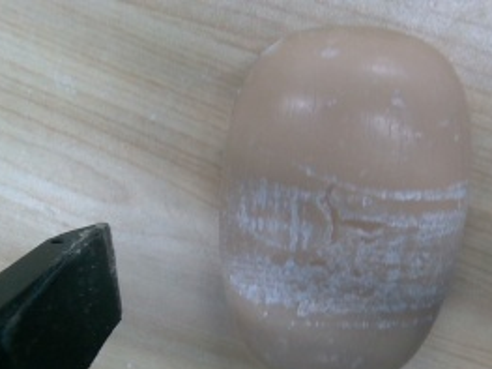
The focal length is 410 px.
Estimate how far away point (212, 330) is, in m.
0.13
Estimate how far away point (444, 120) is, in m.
0.09
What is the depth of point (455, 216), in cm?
8.9
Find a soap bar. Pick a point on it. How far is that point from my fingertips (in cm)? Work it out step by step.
Where the fingertips would meet: at (324, 255), depth ≈ 11.2 cm
Soap bar: at (345, 201), depth ≈ 7.4 cm
Ahead = object depth - fingertip depth = 7.4 - 11.2 = -3.8 cm
Right of the fingertips ≈ 0.1 cm
Down from the fingertips ≈ -1.3 cm
Distance = √(ahead² + right² + down²) = √((-3.8)² + 0.1² + (-1.3)²) = 4.0 cm
